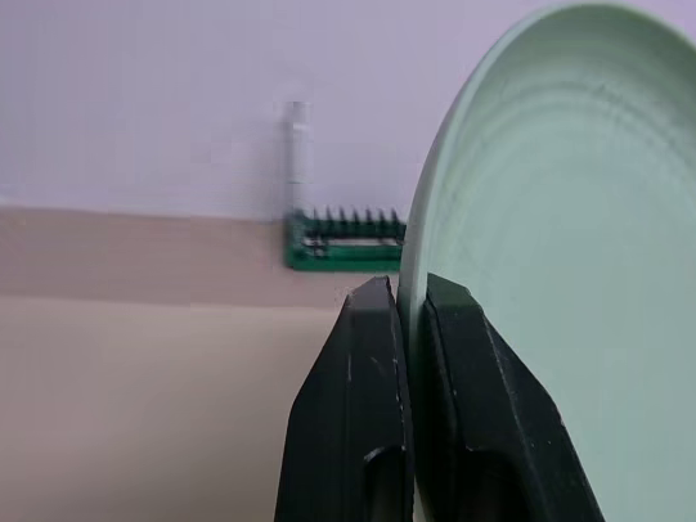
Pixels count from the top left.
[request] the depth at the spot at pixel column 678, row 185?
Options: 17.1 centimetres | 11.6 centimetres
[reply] 17.1 centimetres
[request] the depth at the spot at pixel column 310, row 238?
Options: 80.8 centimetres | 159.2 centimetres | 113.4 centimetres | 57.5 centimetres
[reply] 57.5 centimetres
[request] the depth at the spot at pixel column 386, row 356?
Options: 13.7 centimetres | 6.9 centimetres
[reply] 6.9 centimetres
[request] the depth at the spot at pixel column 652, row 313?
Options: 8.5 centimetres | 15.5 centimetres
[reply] 15.5 centimetres
